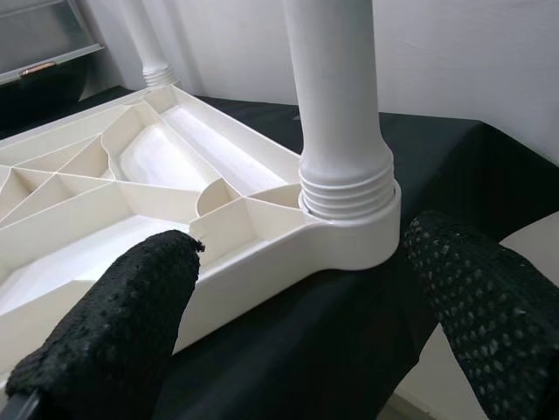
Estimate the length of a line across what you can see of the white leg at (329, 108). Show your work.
Real span: about 3.6 cm
Endpoints: (300, 111), (376, 105)
Span in the image = sqrt((376 - 300)^2 + (111 - 105)^2) = 76 px
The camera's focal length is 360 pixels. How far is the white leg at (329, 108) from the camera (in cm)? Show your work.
Depth = focal length * real span / span in the image = 360 * 3.6 / 76 = 17.1 cm
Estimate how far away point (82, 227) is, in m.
0.279
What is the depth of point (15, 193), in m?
0.368
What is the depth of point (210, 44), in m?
0.626
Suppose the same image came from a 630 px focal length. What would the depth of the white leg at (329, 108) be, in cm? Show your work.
Depth = focal length * real span / span in the image = 630 * 3.6 / 76 = 29.8 cm
